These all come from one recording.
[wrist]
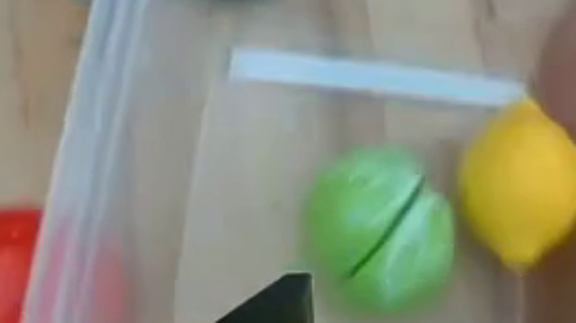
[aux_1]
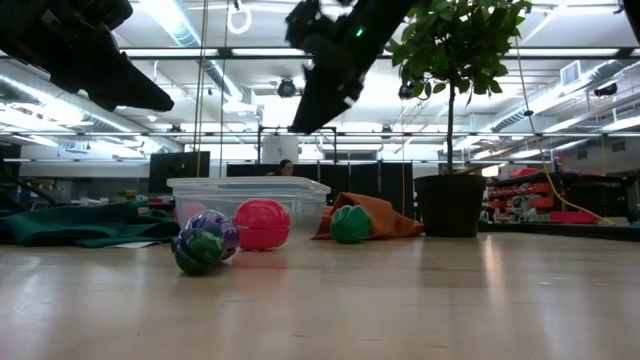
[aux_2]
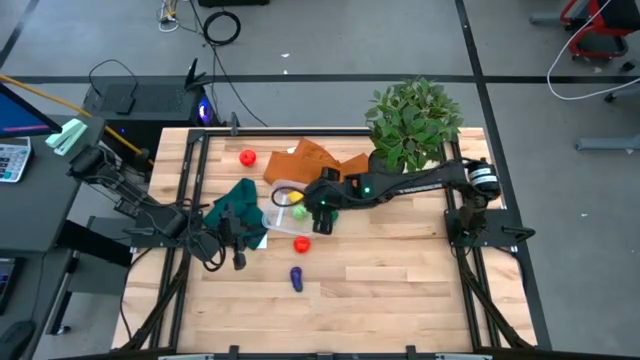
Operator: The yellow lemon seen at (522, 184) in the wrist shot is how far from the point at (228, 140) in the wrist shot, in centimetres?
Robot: Roughly 10.5 cm.
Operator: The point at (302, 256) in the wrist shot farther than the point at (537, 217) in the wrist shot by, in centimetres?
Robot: Roughly 3.4 cm.
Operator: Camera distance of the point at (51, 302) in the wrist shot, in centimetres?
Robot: Roughly 17.6 cm.
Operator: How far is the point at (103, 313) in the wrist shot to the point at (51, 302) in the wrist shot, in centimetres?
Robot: Roughly 1.8 cm.
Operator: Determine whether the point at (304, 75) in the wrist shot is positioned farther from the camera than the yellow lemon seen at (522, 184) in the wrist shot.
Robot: Yes.
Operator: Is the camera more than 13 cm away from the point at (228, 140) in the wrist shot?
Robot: Yes.
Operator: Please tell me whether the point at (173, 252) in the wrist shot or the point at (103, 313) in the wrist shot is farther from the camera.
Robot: The point at (173, 252) in the wrist shot.
